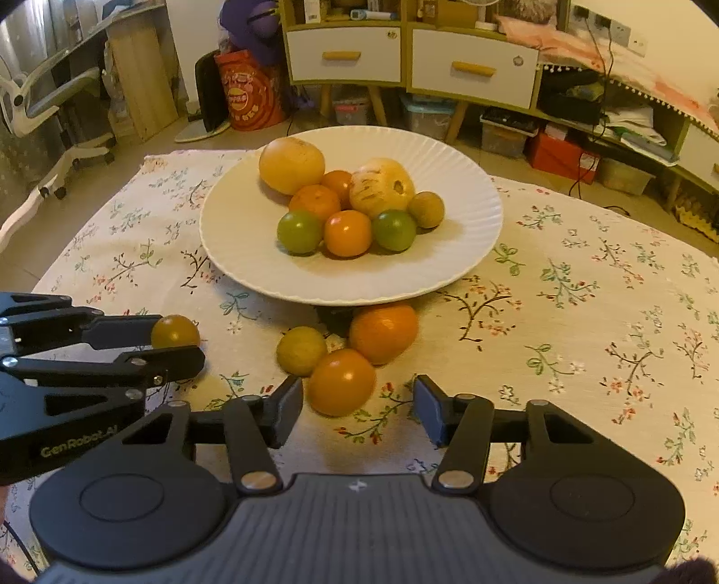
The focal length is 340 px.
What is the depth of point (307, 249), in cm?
20.8
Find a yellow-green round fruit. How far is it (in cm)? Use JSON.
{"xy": [301, 350], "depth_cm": 17.1}
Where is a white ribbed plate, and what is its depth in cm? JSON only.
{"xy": [233, 265], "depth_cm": 18.1}
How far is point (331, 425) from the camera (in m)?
0.165
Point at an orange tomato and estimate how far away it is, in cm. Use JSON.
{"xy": [341, 382], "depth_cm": 15.2}
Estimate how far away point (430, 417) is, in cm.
10.6
